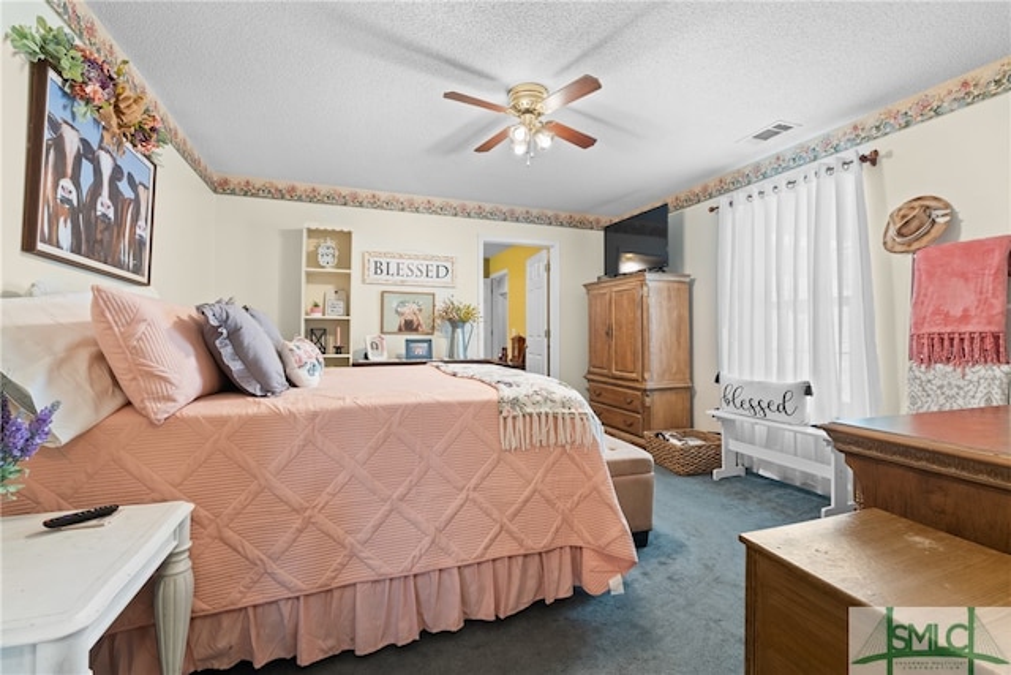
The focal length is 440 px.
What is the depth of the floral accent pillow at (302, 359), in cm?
201.6
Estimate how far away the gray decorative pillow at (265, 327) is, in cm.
213.3
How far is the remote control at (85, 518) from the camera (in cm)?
108.7
